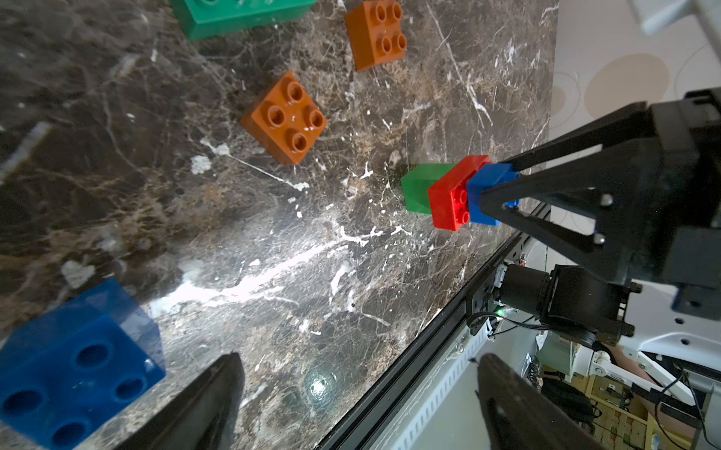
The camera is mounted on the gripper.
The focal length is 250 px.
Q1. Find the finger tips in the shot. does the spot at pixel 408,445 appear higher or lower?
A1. lower

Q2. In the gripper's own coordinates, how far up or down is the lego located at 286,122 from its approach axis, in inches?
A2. 2.9 inches up

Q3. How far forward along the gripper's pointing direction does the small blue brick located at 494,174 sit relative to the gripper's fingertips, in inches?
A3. 4.4 inches

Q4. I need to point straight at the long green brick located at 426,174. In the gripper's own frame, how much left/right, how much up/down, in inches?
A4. 2.3 inches to the right / 1.1 inches up

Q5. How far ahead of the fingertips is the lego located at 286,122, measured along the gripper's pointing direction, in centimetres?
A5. 7.7 centimetres

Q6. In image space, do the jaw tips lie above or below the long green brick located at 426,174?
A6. below

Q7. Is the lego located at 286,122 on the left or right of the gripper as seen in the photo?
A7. left

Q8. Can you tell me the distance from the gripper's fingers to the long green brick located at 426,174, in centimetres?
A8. 16.1 centimetres

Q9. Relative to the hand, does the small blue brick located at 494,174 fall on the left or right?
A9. right

